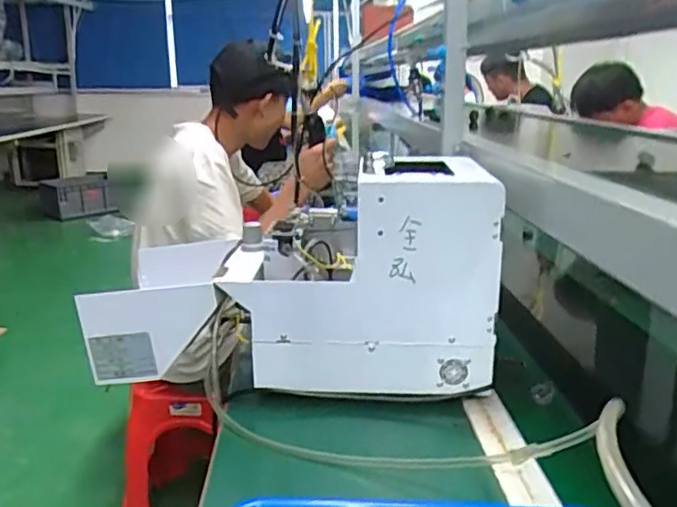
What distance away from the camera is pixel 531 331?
0.768 metres

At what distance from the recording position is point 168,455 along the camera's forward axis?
1532 millimetres

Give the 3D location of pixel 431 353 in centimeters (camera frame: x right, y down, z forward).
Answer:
(11.6, 12.4, 76.9)

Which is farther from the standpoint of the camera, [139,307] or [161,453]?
[161,453]

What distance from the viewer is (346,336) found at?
770 mm

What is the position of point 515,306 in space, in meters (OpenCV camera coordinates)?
(0.214, 0.064, 0.750)

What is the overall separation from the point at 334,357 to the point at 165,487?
39.01 inches

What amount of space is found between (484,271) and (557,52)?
71.57 inches

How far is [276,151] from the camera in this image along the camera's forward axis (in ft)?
9.252

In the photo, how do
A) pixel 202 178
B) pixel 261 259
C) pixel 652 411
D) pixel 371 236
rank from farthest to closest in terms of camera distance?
pixel 202 178, pixel 652 411, pixel 261 259, pixel 371 236

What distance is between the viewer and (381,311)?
29.91 inches

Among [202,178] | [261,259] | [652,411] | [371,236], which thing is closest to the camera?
[371,236]

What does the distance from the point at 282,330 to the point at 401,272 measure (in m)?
0.166

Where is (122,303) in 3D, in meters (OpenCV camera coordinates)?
(-0.272, 0.064, 0.782)

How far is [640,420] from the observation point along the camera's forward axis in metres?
1.231

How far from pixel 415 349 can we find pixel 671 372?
26.23 inches

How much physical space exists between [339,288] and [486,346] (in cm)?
19.4

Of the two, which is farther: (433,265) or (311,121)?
(311,121)

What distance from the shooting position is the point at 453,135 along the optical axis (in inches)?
40.86

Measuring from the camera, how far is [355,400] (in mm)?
791

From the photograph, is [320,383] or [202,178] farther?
[202,178]

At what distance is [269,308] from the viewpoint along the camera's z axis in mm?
772

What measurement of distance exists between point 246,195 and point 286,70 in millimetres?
428
